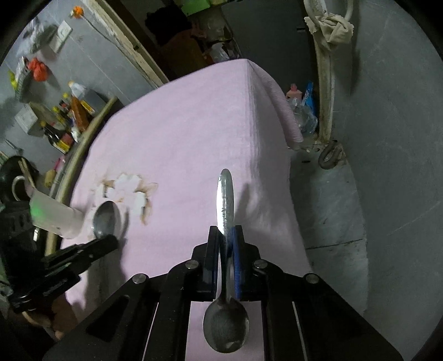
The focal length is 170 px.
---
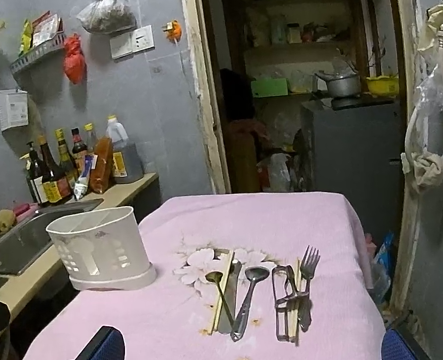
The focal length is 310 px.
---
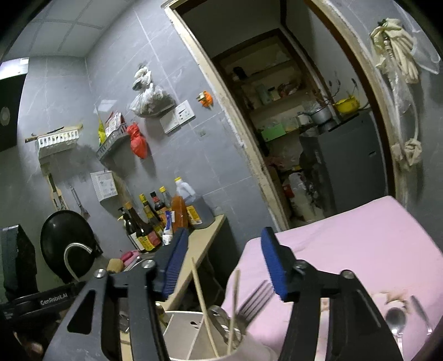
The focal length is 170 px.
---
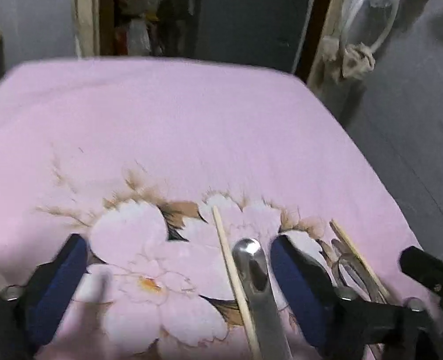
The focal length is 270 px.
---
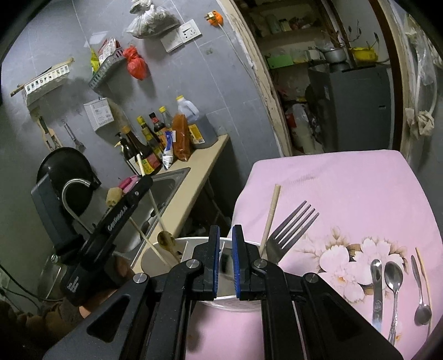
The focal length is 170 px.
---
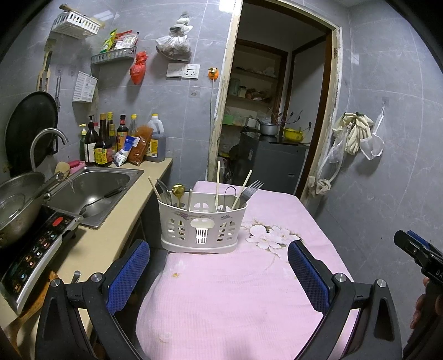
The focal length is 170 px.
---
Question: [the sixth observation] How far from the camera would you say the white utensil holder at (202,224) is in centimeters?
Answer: Estimated at 33.7 centimeters.

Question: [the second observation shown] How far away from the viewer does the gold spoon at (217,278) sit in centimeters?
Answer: Its depth is about 45.8 centimeters.

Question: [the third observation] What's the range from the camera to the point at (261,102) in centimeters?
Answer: I'd estimate 171.6 centimeters.

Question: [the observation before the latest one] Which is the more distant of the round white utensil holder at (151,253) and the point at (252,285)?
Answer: Farther: the round white utensil holder at (151,253)

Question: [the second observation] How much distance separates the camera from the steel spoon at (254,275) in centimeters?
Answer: Close to 45.0 centimeters.

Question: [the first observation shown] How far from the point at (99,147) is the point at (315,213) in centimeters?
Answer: Around 90.2 centimeters.

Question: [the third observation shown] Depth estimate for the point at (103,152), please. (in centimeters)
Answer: 77.3 centimeters.

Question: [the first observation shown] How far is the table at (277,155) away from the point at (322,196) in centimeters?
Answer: ~70.6 centimeters

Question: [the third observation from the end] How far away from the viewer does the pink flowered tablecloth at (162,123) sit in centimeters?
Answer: Somewhere near 25.3 centimeters.

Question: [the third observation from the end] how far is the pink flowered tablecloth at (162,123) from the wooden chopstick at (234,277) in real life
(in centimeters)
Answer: Around 16.1 centimeters, point to point.

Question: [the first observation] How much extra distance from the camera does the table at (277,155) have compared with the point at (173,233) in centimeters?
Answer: It's 6.0 centimeters farther away.

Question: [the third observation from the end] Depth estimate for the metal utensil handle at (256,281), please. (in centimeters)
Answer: Somewhere near 16.1 centimeters.

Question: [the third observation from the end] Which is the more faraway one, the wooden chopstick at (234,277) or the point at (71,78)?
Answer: Farther: the point at (71,78)

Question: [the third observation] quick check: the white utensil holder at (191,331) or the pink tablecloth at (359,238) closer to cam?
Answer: That's the white utensil holder.

